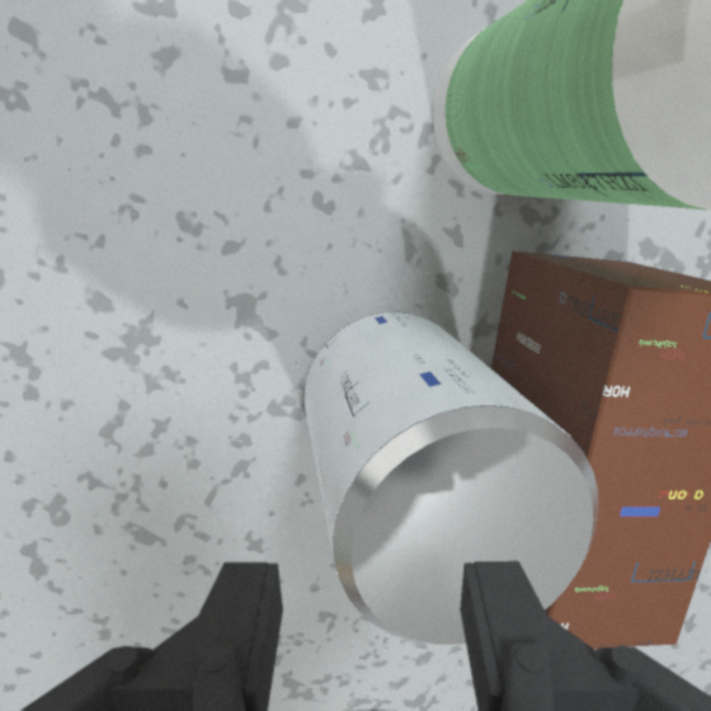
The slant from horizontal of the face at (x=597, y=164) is 90 deg.
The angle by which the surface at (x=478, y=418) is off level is 45 deg.
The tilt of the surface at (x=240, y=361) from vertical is 90 deg.
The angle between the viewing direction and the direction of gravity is 20 deg.
